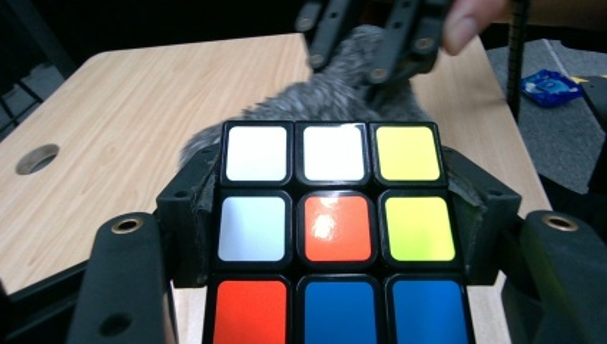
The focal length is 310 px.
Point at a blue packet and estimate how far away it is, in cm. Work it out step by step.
Location: (547, 86)
Opposite edges: (528, 97), (570, 79)
Size in pixels = sqrt((570 - 528)^2 + (97 - 79)^2) = 46 px
Real size ≈ 17.8 cm
Distance = focal length * real size / size in pixels = 310 * 17.8 / 46 = 120.0 cm
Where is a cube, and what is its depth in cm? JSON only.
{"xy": [337, 230], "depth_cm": 8.2}
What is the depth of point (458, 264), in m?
0.08
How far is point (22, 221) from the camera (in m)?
0.30
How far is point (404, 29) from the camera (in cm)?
13.7
